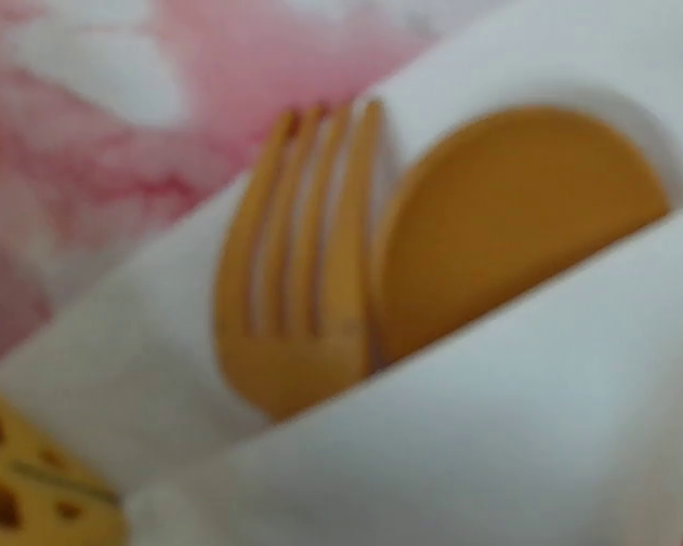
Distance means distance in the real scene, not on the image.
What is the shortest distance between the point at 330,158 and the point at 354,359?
0.031 m

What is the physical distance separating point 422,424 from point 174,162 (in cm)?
6.0

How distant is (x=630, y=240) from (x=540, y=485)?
35mm

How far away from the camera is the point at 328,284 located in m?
0.102

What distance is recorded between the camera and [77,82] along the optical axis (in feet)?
0.410

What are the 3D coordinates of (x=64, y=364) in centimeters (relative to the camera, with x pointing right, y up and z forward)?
(-5.0, -1.7, 12.2)

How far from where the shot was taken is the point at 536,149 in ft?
0.317

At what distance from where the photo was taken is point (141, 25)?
12.2 centimetres

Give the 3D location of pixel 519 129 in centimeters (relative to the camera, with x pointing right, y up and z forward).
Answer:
(2.4, 2.0, 9.7)

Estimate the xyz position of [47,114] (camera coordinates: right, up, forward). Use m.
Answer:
(-0.056, 0.030, 0.126)

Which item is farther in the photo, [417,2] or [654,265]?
[417,2]

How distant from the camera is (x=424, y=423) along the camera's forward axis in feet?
0.308

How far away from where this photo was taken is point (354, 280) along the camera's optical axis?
100 millimetres

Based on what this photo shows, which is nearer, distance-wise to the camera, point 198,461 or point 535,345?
point 535,345

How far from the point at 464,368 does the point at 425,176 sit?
2.7 centimetres

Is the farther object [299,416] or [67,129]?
[67,129]

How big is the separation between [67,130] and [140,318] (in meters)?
0.038

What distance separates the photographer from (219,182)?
0.383 ft

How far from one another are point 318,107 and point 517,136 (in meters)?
0.033

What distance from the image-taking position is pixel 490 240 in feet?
0.321

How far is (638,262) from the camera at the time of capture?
0.296 ft
